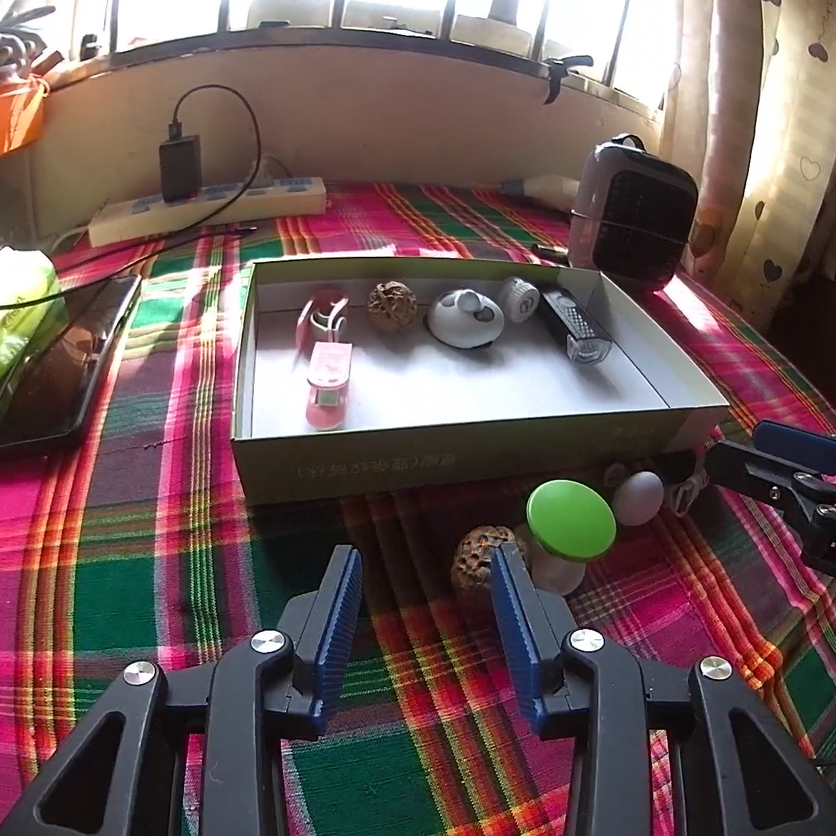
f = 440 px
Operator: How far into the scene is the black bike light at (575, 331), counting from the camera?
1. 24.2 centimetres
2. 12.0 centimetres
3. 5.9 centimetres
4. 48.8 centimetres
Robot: 1. 24.2 centimetres
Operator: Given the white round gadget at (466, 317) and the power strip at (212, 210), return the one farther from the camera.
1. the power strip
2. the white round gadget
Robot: 1. the power strip
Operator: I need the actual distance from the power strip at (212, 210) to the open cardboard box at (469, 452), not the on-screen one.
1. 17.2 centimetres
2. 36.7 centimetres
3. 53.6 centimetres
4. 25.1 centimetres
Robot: 2. 36.7 centimetres
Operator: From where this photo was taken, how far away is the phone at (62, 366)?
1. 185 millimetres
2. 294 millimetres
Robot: 1. 185 millimetres
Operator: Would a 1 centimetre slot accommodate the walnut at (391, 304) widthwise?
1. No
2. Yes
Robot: 1. No
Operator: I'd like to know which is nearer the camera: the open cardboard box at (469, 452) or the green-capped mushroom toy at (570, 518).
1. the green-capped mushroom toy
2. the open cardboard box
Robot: 1. the green-capped mushroom toy
